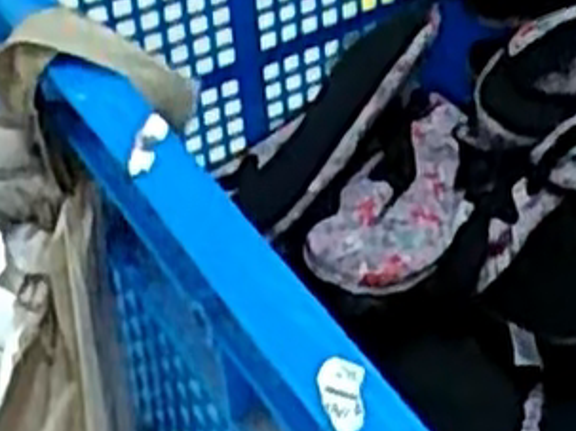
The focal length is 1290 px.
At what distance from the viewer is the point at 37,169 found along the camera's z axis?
0.523 m

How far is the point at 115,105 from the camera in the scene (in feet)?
1.517

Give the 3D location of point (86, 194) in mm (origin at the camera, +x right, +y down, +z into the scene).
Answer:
(-82, -9, 536)

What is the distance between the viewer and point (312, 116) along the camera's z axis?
91.2 centimetres

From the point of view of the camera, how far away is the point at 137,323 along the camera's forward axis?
23.24 inches

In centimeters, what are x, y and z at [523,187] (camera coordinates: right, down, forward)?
(16.2, -2.0, 88.4)

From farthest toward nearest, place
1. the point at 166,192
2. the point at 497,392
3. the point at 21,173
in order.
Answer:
the point at 497,392 → the point at 21,173 → the point at 166,192

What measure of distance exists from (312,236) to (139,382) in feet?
0.661

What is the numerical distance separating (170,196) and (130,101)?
5.8cm

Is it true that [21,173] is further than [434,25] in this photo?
No

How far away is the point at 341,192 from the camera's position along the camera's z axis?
0.834 meters

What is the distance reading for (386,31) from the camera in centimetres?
92.0

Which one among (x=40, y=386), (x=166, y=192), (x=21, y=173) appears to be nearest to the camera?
(x=166, y=192)

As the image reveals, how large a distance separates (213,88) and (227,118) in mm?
32

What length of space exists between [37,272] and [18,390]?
0.203 ft

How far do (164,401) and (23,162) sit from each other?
0.506ft

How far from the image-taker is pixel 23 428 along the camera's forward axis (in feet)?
1.916

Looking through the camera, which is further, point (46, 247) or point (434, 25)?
point (434, 25)

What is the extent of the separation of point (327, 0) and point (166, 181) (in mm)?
516

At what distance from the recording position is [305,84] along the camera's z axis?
3.074 feet

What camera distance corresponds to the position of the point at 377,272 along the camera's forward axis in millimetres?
776

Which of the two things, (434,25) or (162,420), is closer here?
(162,420)

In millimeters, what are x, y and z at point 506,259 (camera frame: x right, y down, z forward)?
(145, 29, 852)
